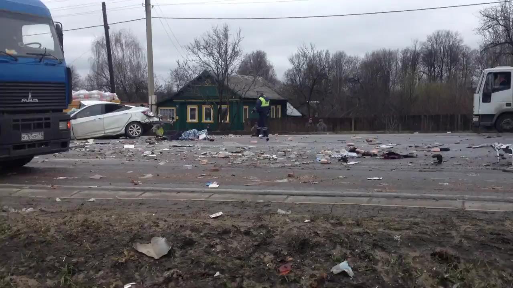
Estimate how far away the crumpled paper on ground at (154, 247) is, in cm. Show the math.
Endpoints: (139, 252), (169, 242)
Physical span ~ 30.8 cm
Span in the image = sqrt((169 - 139)**2 + (252 - 242)**2) = 32 px
Focal length ~ 470 px
Distance from the camera = focal length * physical span / span in the image = 470 * 30.8 / 32 = 452.4 cm
